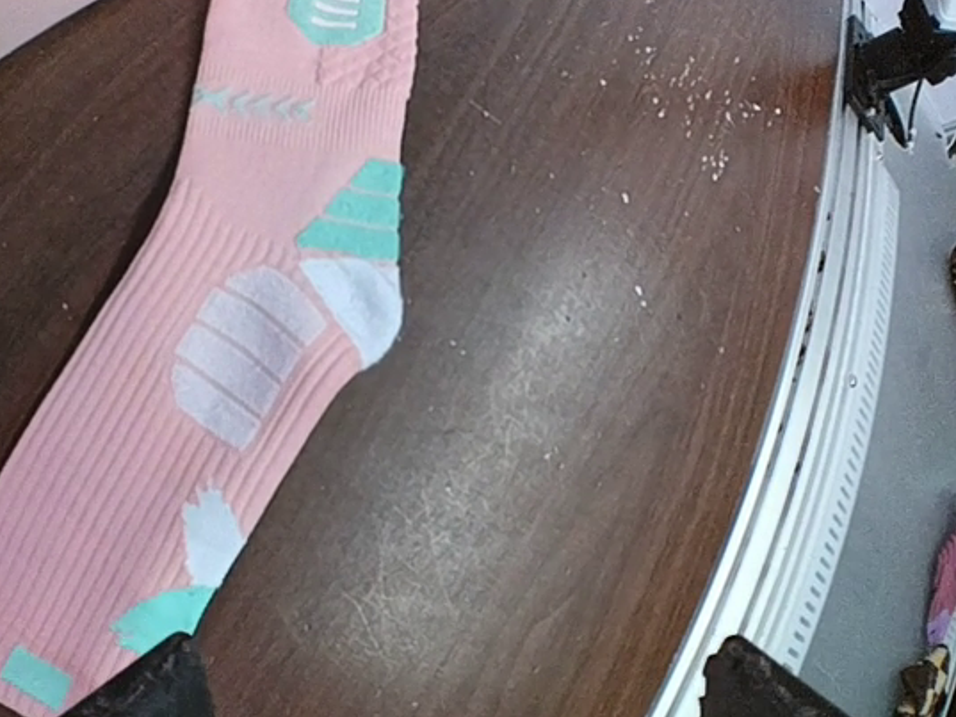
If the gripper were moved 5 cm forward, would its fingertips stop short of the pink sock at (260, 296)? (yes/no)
Yes
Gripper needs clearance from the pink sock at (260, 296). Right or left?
Right
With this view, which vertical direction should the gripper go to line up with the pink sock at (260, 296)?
Up
